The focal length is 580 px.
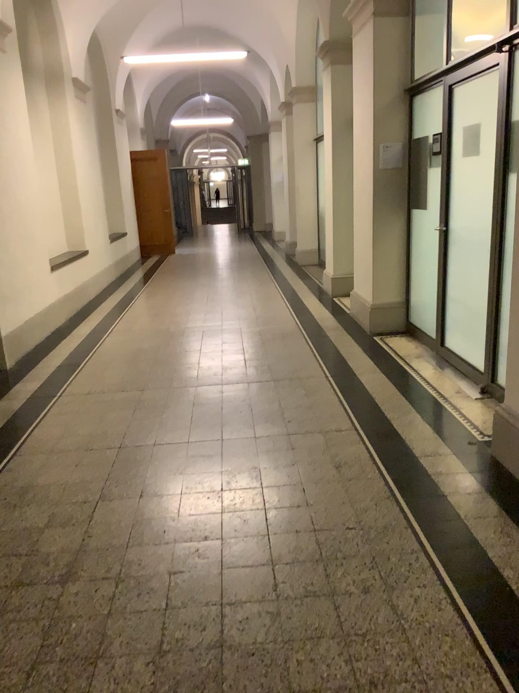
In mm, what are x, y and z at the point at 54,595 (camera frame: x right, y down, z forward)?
(-777, 943, 2170)

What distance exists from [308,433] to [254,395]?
29.7 inches

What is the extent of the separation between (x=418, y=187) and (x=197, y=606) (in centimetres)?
401

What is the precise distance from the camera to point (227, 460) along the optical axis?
3172mm

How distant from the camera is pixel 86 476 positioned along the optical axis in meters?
3.06

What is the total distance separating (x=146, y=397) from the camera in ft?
13.7

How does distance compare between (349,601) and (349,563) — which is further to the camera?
(349,563)

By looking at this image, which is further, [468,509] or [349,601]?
[468,509]

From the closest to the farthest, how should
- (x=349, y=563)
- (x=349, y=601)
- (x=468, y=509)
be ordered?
(x=349, y=601) < (x=349, y=563) < (x=468, y=509)

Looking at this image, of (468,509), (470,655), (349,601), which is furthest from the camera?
(468,509)

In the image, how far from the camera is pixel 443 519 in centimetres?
251

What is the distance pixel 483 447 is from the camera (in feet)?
10.4

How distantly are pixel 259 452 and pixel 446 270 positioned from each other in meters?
2.21

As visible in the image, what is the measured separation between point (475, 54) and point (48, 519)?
371 centimetres

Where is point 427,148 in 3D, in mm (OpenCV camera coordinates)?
(1342, -1573, 4648)

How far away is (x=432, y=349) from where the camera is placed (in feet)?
16.1

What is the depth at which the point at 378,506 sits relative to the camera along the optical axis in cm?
265

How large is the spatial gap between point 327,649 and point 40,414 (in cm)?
277

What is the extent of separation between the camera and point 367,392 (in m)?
4.09

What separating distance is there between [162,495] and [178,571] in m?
0.61

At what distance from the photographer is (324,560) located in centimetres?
229

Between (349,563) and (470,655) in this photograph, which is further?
(349,563)

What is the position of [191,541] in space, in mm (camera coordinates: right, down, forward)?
(-292, 836, 2451)
